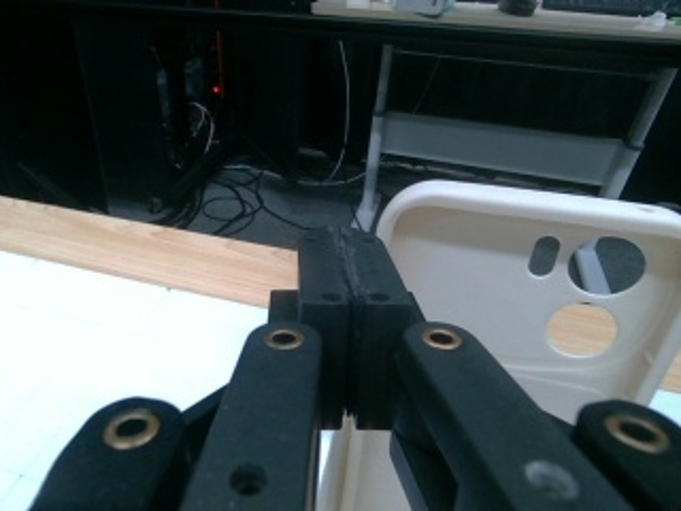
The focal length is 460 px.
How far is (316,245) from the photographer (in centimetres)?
11.2

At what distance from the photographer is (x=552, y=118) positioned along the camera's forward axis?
1.62 meters

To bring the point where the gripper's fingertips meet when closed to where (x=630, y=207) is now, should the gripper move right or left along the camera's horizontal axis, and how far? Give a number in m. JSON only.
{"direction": "right", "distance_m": 0.072}

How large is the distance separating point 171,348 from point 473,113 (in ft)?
5.26

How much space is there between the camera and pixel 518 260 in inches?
5.11

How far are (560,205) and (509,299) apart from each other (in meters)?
0.03

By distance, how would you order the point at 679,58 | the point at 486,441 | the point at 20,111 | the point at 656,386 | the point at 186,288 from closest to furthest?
the point at 486,441 → the point at 656,386 → the point at 186,288 → the point at 679,58 → the point at 20,111

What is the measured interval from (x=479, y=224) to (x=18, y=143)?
5.098 feet

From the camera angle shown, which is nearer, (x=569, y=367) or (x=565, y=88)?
(x=569, y=367)

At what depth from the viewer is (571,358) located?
14.2cm

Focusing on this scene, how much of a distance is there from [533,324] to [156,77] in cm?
154.8

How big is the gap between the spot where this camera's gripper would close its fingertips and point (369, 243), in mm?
14

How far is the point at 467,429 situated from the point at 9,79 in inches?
62.26

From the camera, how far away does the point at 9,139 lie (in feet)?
4.13

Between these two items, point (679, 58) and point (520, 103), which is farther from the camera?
point (520, 103)

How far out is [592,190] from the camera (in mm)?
1712

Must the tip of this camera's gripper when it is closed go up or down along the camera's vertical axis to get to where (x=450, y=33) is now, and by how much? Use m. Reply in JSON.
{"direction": "up", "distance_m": 0.422}

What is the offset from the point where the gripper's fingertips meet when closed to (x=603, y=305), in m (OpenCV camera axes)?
(0.075, 0.006, 0.024)

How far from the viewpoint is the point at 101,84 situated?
4.085 ft

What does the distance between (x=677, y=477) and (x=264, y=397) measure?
1.89 inches

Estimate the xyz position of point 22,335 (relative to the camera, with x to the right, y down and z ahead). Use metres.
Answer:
(-0.213, 0.054, 0.289)

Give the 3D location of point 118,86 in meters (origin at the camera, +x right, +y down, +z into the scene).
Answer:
(-0.652, -0.495, 1.295)

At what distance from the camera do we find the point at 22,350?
0.28 meters

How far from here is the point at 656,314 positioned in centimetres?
13.1

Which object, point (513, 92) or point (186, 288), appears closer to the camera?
point (186, 288)

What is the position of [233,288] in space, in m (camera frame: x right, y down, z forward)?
(-0.088, 0.027, 0.370)

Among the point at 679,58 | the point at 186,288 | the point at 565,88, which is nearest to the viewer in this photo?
the point at 186,288
